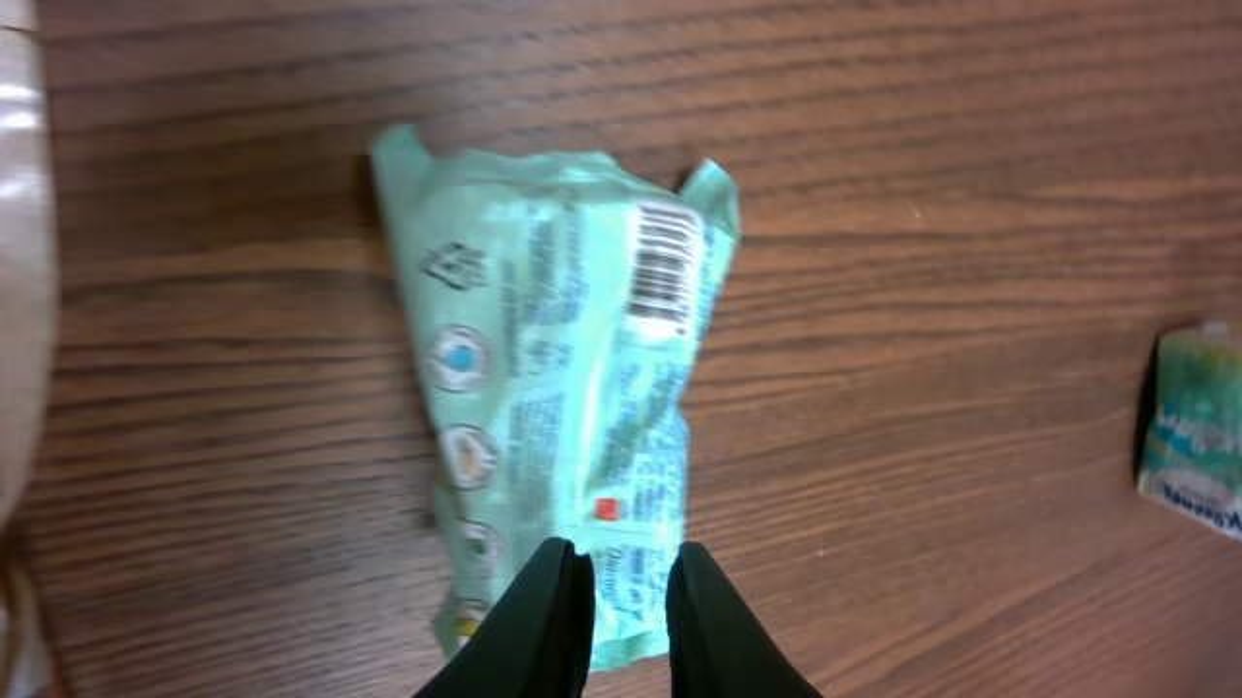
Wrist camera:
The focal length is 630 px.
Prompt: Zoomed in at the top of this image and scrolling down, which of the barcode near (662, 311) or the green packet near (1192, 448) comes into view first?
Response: the barcode

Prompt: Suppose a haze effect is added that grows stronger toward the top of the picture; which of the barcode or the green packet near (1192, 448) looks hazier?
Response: the barcode

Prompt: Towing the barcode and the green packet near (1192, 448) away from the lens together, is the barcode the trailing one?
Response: yes

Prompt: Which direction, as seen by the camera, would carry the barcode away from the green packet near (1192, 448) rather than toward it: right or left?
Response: left

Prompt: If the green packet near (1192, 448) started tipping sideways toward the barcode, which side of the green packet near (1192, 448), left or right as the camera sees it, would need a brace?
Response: left

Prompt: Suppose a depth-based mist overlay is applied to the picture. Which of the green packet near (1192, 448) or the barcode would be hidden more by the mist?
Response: the green packet

